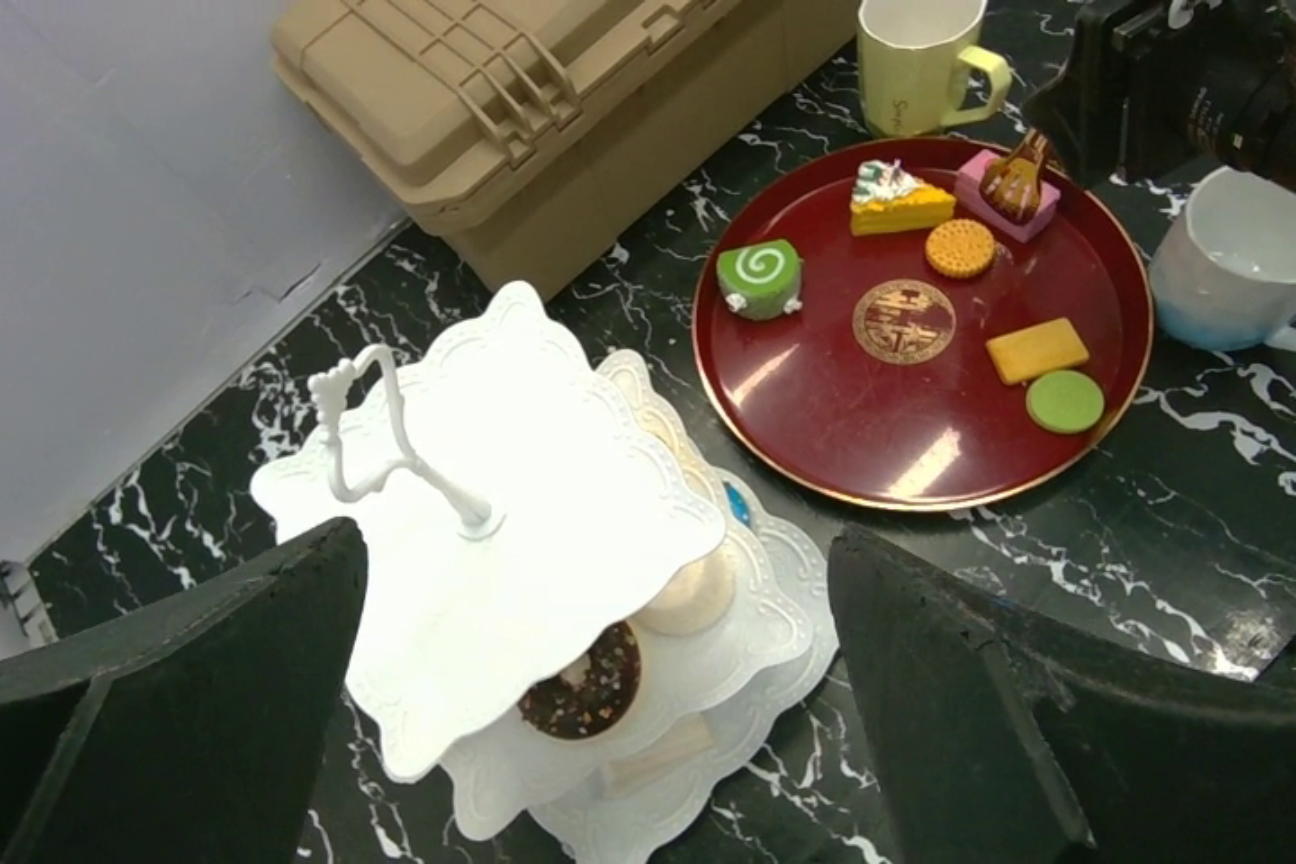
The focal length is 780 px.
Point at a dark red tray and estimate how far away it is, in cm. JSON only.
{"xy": [899, 436], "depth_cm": 53.1}
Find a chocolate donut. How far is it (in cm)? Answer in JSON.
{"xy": [575, 702], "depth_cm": 36.5}
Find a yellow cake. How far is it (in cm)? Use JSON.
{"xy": [893, 202], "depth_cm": 56.7}
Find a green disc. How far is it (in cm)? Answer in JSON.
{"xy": [1062, 400], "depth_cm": 50.5}
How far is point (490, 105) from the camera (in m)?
0.472
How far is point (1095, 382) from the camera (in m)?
0.510
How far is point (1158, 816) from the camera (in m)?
0.061
